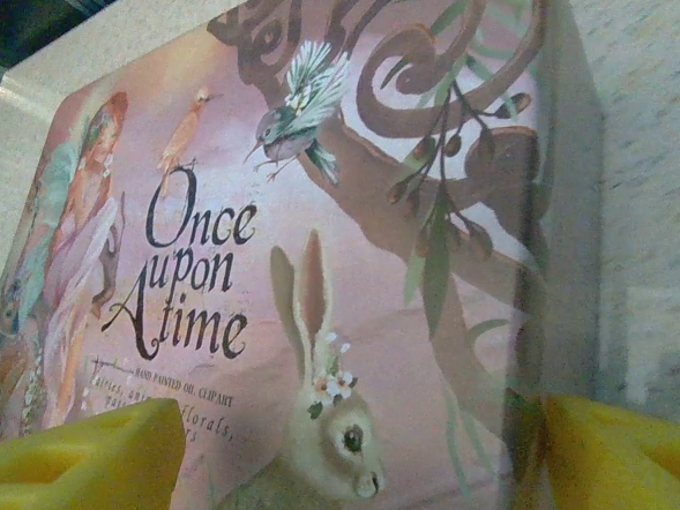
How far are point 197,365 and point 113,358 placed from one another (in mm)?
43

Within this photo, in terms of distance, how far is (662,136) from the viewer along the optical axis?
14.1 centimetres

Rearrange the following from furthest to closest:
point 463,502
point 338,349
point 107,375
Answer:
point 107,375
point 338,349
point 463,502

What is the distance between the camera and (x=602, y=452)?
2.69 inches

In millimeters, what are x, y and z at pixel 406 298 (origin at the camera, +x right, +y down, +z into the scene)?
(12, 8, 84)

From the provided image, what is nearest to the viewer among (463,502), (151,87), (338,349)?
(463,502)

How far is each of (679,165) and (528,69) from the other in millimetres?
90

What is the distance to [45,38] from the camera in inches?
24.03

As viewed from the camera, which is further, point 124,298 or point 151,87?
point 151,87

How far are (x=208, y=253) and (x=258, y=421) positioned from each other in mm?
48

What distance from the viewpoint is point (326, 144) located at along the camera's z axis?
0.105 m

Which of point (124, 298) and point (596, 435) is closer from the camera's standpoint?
point (596, 435)

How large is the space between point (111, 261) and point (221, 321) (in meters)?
0.068

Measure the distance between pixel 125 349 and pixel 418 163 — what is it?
10.5 centimetres

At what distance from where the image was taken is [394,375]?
0.081 m

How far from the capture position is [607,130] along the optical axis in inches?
5.95

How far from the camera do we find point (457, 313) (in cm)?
7.8

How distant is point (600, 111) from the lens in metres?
0.144

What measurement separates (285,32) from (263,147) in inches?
1.35

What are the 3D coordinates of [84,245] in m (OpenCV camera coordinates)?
(-0.097, -0.004, 0.172)

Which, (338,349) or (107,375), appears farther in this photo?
(107,375)

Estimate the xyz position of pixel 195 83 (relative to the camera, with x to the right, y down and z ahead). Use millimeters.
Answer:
(-48, -57, 151)

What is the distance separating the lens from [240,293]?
0.364ft
